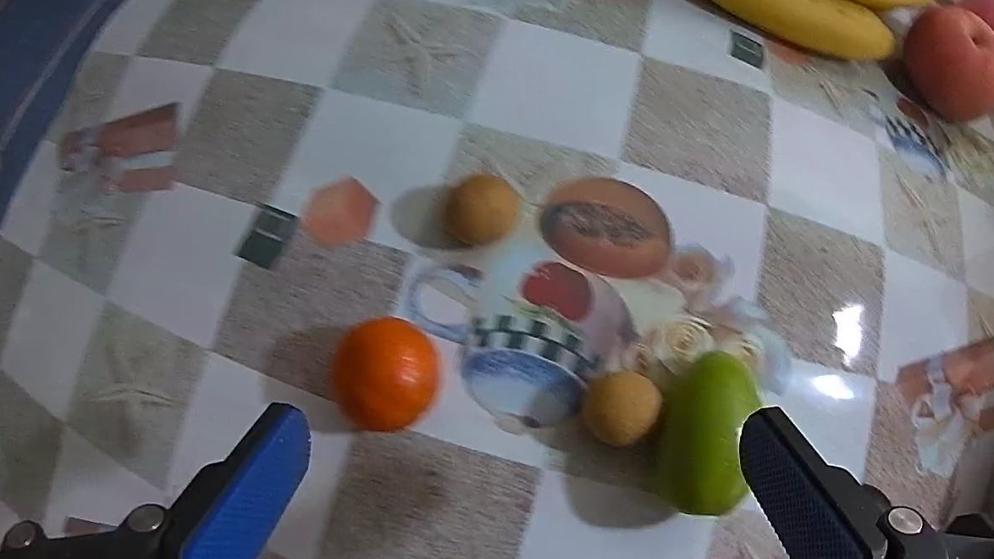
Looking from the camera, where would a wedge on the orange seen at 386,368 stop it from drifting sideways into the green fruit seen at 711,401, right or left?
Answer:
right
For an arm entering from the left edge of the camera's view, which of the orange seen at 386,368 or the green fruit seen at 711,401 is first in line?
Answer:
the orange
